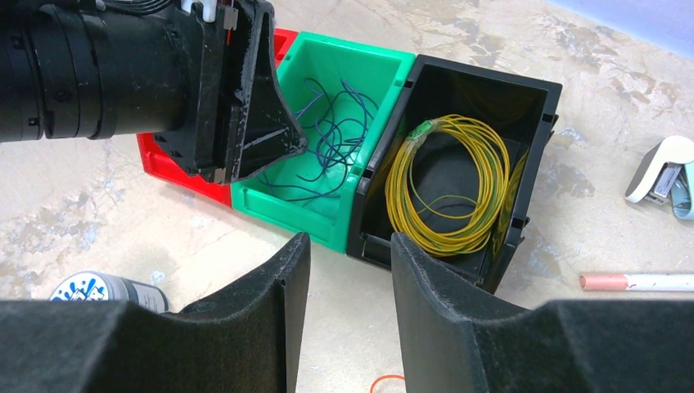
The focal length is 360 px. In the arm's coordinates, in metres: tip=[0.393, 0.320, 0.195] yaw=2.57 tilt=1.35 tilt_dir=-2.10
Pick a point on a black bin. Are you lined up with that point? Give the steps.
Black bin: at (452, 88)
Where the gripper would land if it went straight down: (388, 308)
Error right in the picture ≈ 0.070 m
Error up in the picture ≈ 0.178 m
Picture right, in the arm's axes = (cos(yaw), sin(yaw)) = (cos(2.57), sin(2.57)) = (-0.841, 0.541)
Picture up, in the arm's axes = (-sin(yaw), cos(yaw)) = (-0.541, -0.841)
Move = error right × picture right + error up × picture up = 0.070 × (-0.841, 0.541) + 0.178 × (-0.541, -0.841) = (-0.155, -0.112) m
Target = tip + move = (0.393, 0.320) + (-0.155, -0.112) = (0.238, 0.208) m
Distance to move = √((-0.155)² + (-0.112)²) = 0.191 m
Lined up (within 0.02 m)? 0.191 ≥ 0.02, so no
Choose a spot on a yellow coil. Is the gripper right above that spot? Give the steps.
Yellow coil: at (466, 241)
Where the gripper would land if it went straight down: (388, 308)
Error right in the picture ≈ 0.069 m
Error up in the picture ≈ 0.050 m
Picture right, in the arm's axes = (cos(yaw), sin(yaw)) = (cos(2.57), sin(2.57)) = (-0.841, 0.541)
Picture up, in the arm's axes = (-sin(yaw), cos(yaw)) = (-0.541, -0.841)
Move = error right × picture right + error up × picture up = 0.069 × (-0.841, 0.541) + 0.050 × (-0.541, -0.841) = (-0.085, -0.005) m
Target = tip + move = (0.393, 0.320) + (-0.085, -0.005) = (0.308, 0.315) m
Distance to move = √((-0.085)² + (-0.005)²) = 0.085 m
Lined up (within 0.02 m)? 0.085 ≥ 0.02, so no
